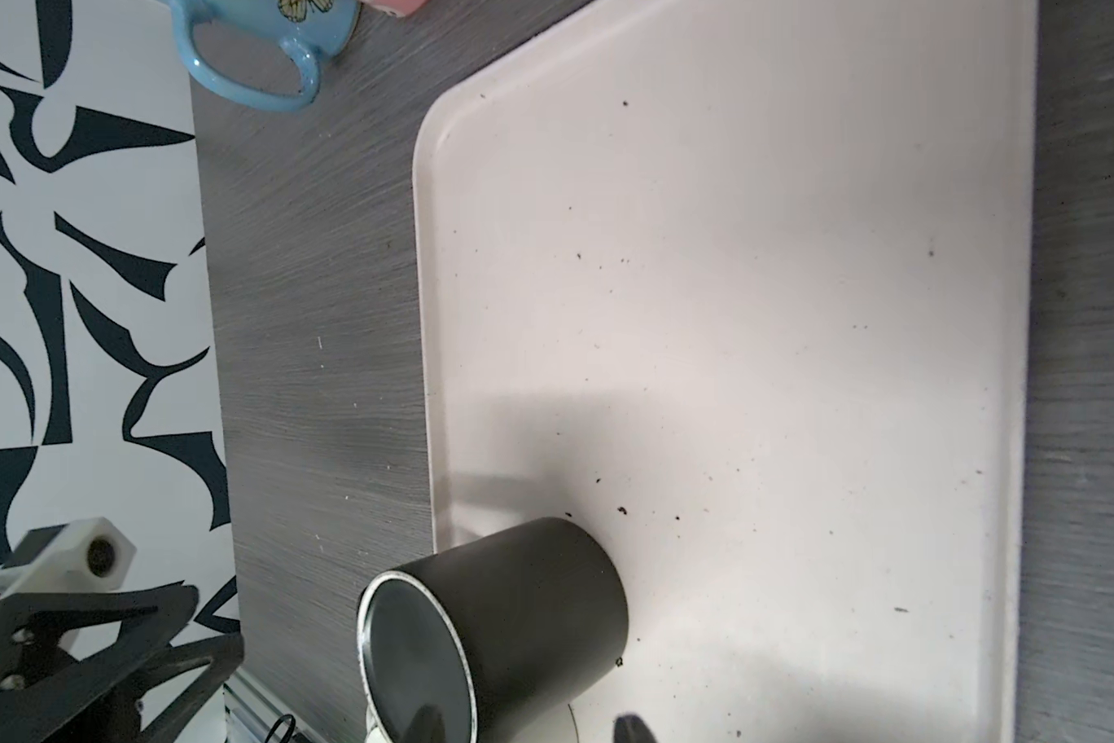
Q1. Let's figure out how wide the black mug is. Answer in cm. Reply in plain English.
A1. The black mug has a width of 7.4 cm.

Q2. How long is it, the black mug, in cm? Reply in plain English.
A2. End to end, the black mug spans about 12.0 cm.

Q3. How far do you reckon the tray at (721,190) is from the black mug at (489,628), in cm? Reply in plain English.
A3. The estimated distance from the black mug at (489,628) to the tray at (721,190) is 18.0 cm.

